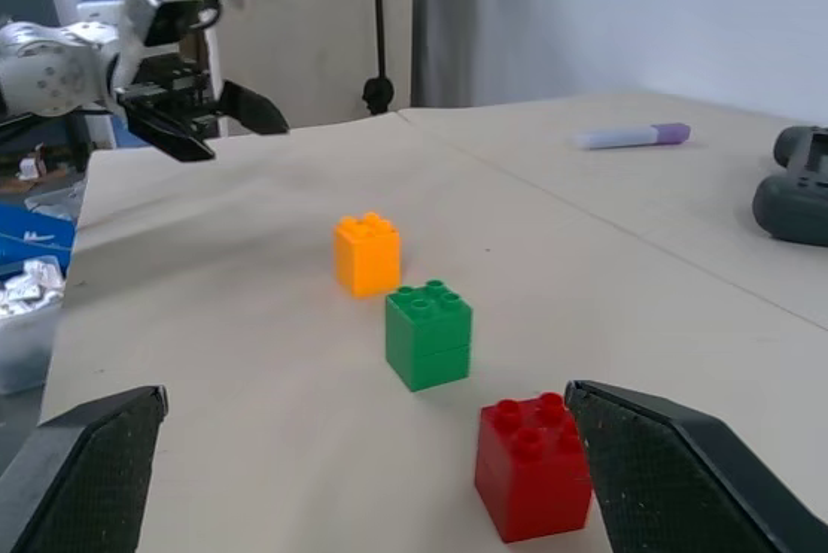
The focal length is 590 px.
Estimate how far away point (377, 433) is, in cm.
25.7
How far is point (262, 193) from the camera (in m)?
0.537
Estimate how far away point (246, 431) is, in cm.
26.4
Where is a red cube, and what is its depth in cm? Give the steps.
Position in the image: (532, 476)
Opposite edges: (517, 401), (543, 536)
Apparent span = sqrt((543 - 517)^2 + (536 - 401)^2) = 137 px
True span ≈ 4.8 cm
Distance = focal length * true span / apparent span = 590 * 4.8 / 137 = 20.7 cm
